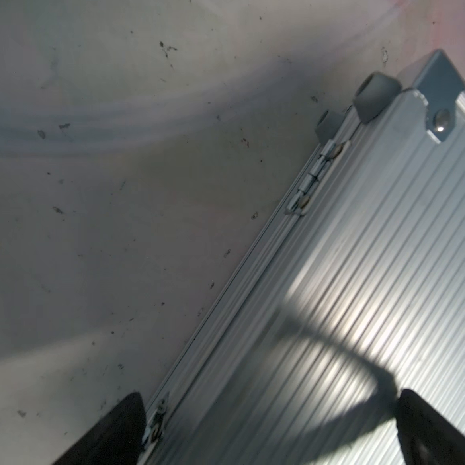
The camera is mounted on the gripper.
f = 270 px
gripper-frame offset to the ribbed lid near (434, 277) (mm; positive means right and up and forward) ... +55, +34, +13
